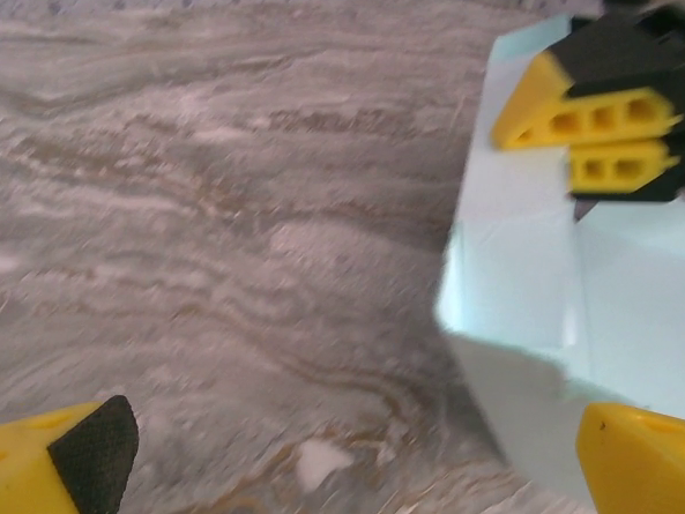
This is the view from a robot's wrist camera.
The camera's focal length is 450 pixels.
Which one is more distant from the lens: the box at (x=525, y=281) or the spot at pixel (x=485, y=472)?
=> The spot at pixel (x=485, y=472).
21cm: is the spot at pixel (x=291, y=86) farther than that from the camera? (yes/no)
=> Yes.
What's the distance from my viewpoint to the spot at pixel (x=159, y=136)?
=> 29.3cm.
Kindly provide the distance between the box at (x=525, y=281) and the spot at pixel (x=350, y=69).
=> 31.8cm.
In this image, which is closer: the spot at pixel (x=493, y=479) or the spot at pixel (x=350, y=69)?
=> The spot at pixel (x=493, y=479).
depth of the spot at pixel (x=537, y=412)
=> 14.5cm.
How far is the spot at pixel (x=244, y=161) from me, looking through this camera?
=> 29.2cm.
